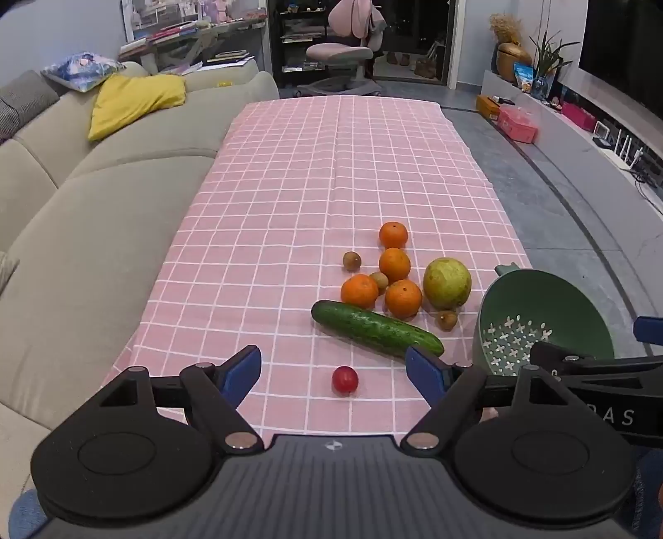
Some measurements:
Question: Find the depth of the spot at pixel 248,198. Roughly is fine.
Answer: Roughly 55 centimeters.

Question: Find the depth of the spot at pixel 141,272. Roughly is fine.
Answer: Roughly 44 centimeters.

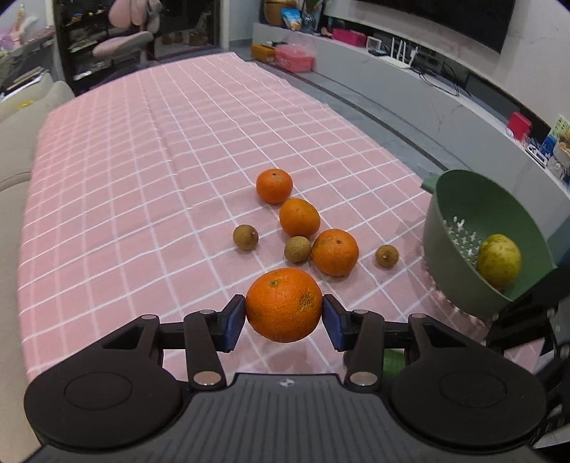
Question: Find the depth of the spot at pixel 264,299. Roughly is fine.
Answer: Roughly 13 centimeters.

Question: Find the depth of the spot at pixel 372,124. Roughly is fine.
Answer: Roughly 132 centimeters.

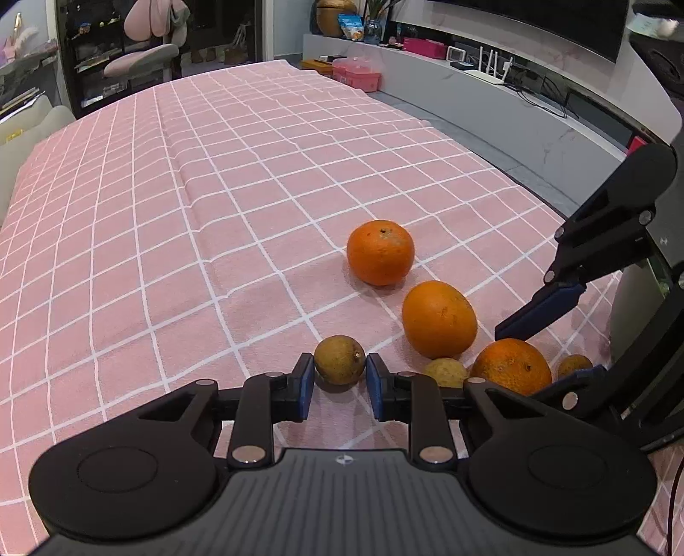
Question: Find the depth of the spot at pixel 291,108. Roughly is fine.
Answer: Roughly 41 centimeters.

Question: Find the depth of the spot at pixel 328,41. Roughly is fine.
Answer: Roughly 185 centimeters.

